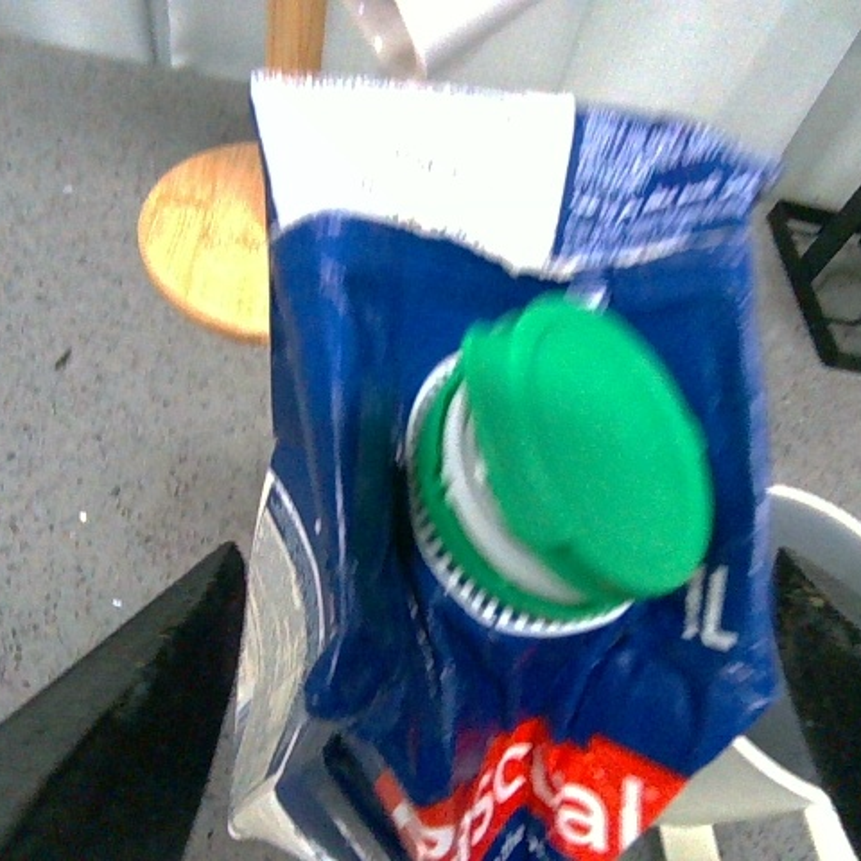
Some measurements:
In the picture, if the milk at (402, 359) slid a little to the left, would the sideways gap between the milk at (402, 359) and the green cap at (580, 451) widen?
(A) yes
(B) no
(A)
If the green cap at (580, 451) slides left in the image, does the sideways gap between it and the milk at (402, 359) get smaller?
(A) no
(B) yes
(B)
